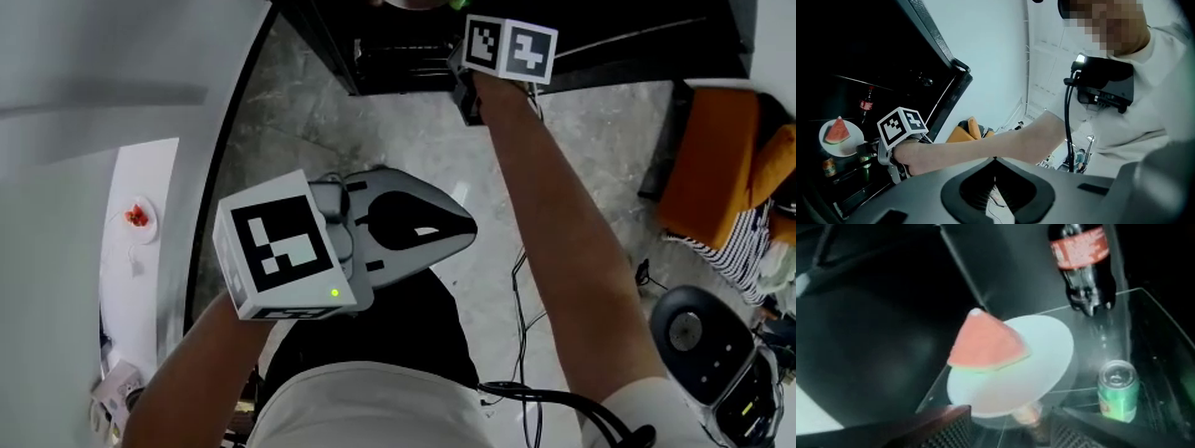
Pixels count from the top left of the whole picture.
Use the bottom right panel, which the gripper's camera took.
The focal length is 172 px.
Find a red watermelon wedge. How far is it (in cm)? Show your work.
Location: (987, 343)
Opposite edges: (958, 334), (1015, 362)
Size in the image = √((1015 − 958)² + (362 − 334)²) = 64 px
Actual size ≈ 7.0 cm
Distance from the camera = focal length × actual size ÷ size in the image = 172 × 7.0 ÷ 64 = 18.8 cm
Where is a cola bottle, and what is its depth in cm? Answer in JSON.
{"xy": [1079, 254], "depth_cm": 16.2}
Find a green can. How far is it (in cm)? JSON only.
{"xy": [1117, 391], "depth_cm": 21.6}
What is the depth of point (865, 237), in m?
0.165
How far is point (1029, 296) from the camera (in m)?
0.331
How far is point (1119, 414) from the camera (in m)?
0.235
